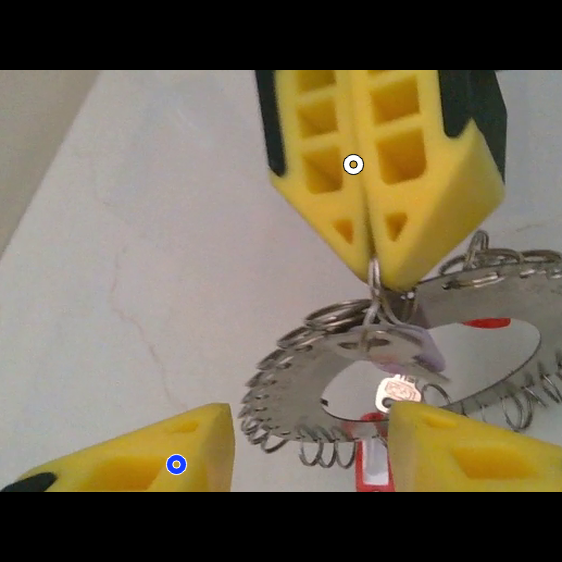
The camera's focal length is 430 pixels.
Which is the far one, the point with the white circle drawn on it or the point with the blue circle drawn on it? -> the point with the white circle drawn on it
